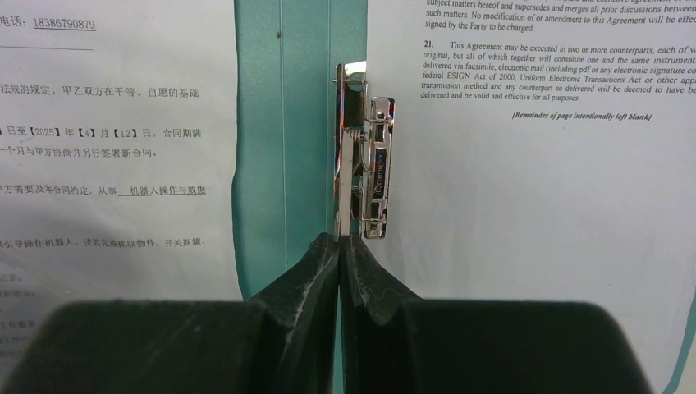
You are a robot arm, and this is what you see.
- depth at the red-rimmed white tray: Not visible.
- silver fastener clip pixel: (364, 165)
